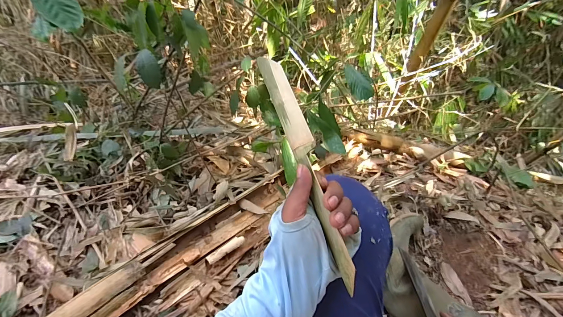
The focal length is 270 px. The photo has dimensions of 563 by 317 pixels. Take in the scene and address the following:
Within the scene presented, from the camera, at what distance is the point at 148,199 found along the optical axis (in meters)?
0.814

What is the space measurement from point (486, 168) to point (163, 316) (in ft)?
4.312

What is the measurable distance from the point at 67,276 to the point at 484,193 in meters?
1.375

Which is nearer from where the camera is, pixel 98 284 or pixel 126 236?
pixel 98 284

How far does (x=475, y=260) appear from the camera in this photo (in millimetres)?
793

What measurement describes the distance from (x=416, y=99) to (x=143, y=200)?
1872 millimetres

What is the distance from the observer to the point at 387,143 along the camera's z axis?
1198 mm

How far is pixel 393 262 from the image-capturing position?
0.665 metres

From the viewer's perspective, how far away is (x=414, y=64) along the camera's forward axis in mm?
2206

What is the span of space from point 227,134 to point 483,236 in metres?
1.212

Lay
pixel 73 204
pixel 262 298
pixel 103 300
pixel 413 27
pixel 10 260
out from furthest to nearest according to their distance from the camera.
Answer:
1. pixel 413 27
2. pixel 73 204
3. pixel 10 260
4. pixel 103 300
5. pixel 262 298

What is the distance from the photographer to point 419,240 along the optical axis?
2.666 feet

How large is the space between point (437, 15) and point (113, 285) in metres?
2.387

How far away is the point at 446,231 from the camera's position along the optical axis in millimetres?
853

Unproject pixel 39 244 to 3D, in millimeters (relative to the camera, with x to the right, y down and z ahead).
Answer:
(-666, 236, 742)

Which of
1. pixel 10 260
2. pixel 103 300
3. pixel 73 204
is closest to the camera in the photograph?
pixel 103 300

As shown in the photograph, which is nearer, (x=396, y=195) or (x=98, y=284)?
(x=98, y=284)

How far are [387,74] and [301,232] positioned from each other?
6.559 ft

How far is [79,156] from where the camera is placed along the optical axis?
888 millimetres

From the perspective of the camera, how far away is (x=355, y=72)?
0.811m

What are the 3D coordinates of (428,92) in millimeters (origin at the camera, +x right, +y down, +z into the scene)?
(1057, -472, 1936)

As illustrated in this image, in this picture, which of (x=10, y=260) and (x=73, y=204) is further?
(x=73, y=204)

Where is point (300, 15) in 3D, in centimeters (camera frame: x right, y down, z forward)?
(9.6, -70.7, 133.4)
